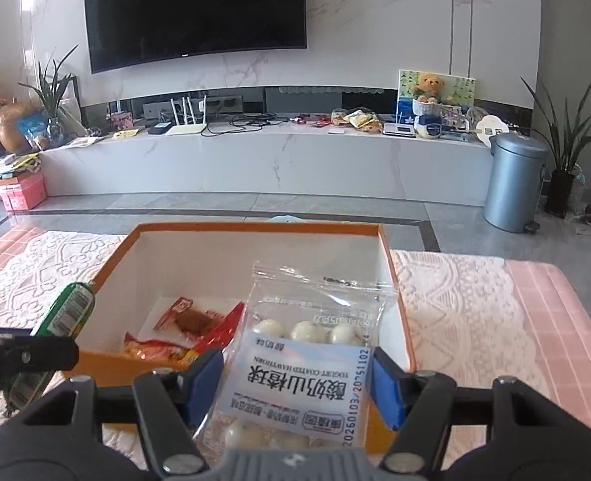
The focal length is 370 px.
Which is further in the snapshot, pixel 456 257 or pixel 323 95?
pixel 323 95

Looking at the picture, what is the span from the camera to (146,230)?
1.417ft

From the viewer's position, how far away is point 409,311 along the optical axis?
0.457 m

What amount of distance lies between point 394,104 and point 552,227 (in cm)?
97.8

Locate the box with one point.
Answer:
(394,299)

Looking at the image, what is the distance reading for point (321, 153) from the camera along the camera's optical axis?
5.486ft

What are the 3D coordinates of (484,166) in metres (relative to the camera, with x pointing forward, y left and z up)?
(1.552, -0.859, 0.347)

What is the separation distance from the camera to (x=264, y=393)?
4.70 inches

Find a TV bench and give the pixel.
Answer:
(276, 162)

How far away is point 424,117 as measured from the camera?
63.57 inches

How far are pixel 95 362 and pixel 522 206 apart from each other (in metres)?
1.632

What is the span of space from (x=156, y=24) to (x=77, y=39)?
586 mm

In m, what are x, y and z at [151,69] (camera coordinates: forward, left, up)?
(1.771, 0.767, 0.924)

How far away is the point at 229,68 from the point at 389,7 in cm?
83.6

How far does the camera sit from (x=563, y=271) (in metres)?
1.202

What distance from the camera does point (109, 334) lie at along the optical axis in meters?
0.356

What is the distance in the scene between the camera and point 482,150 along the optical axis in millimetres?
1517

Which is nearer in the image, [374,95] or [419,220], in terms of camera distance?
[419,220]

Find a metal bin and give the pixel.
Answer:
(514, 181)

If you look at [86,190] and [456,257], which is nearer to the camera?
[456,257]
